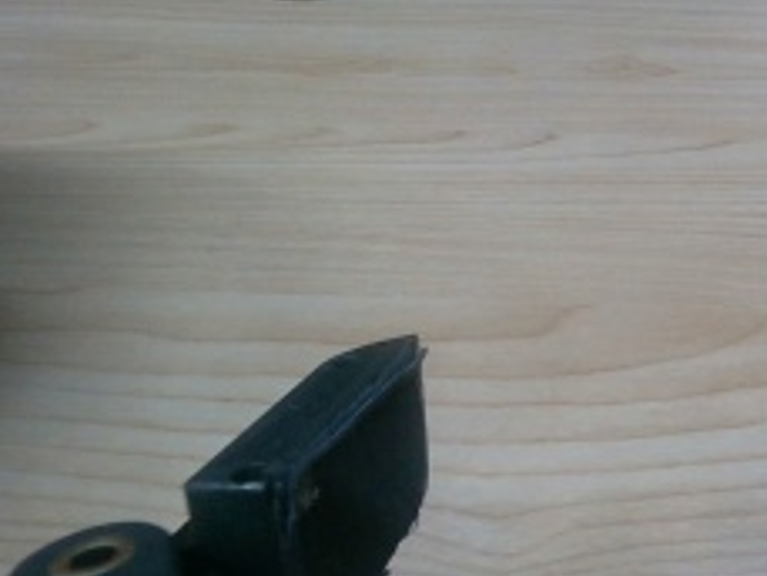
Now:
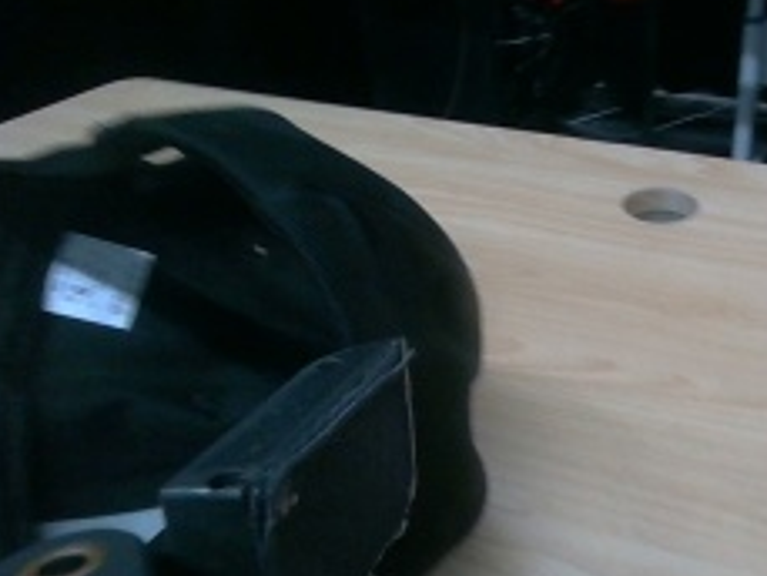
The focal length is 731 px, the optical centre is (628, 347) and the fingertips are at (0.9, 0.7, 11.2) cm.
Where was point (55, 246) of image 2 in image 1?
out of view
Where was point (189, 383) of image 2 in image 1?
out of view
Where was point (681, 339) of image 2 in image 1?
[326, 93]
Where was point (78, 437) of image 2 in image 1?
out of view
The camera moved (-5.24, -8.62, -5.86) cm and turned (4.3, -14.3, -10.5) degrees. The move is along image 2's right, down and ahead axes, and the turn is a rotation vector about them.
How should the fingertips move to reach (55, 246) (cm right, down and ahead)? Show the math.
Same point in image 1: out of view, so can't triangulate
Estimated depth: about 25.2 cm
Right of the camera: about -20.0 cm
Down from the camera: about -3.5 cm
Offset = (right, down, depth) - fingertips = (-20.0, -3.5, 25.2) - (0.9, 0.7, 11.2) = (-20.9, -4.2, 14.0) cm
Between the fingers? no
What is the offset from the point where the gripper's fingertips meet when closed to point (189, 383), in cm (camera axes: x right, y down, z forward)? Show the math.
Same point in image 1: out of view, so can't triangulate
Estimated depth: about 25.8 cm
Right of the camera = (x - centre x) * depth / focal length = (189 - 628) * 25.8 / 731 = -15.5 cm
Down from the camera = (y - centre y) * depth / focal length = (383 - 347) * 25.8 / 731 = 1.3 cm
Offset = (right, down, depth) - fingertips = (-15.5, 1.3, 25.8) - (0.9, 0.7, 11.2) = (-16.4, 0.6, 14.6) cm
Between the fingers? no
